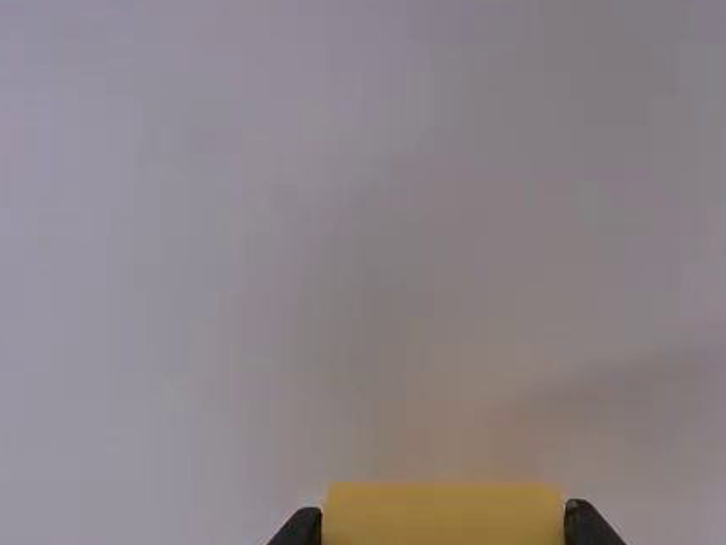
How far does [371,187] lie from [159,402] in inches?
2.17

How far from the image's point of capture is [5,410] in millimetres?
127

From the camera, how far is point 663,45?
8.7cm

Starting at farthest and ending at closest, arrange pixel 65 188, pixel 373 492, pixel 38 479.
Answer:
pixel 38 479 > pixel 65 188 > pixel 373 492

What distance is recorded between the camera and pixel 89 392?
0.123 metres

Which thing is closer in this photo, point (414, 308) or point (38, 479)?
point (414, 308)

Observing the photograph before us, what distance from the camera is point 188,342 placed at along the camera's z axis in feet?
0.380

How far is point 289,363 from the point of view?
0.114 meters

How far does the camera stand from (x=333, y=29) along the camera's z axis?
3.70 inches

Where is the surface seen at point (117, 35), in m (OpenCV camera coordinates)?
(-0.034, -0.034, 0.100)

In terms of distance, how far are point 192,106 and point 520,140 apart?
0.048 meters

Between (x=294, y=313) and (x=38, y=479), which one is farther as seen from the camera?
(x=38, y=479)

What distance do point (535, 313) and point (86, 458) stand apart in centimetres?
8.7

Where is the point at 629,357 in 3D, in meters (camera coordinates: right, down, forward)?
(0.043, 0.014, 0.103)

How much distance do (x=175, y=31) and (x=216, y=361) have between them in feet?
0.171

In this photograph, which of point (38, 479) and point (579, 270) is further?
point (38, 479)

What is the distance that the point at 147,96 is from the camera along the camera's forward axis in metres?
0.102

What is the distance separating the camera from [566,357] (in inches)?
4.14

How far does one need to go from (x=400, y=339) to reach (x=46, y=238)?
0.194 ft

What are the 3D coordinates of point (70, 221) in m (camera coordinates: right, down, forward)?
(-0.046, -0.008, 0.112)

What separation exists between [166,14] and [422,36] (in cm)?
3.6

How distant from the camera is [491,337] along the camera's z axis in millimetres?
106

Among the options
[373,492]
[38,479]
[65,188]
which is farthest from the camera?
[38,479]
